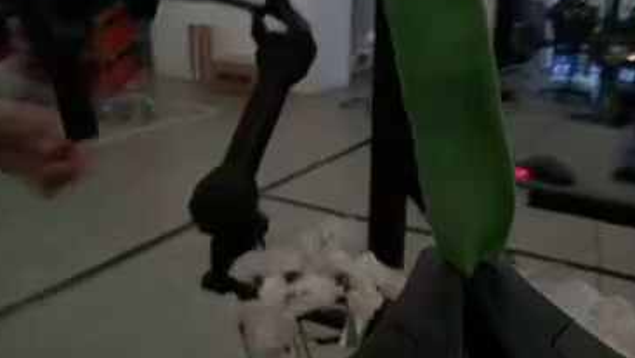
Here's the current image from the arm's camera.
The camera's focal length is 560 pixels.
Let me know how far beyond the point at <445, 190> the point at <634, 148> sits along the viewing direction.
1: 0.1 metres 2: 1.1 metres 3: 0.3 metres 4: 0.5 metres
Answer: 2
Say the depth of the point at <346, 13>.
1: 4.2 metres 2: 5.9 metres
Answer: 2
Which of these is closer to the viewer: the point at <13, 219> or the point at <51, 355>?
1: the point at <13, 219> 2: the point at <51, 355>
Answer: 2
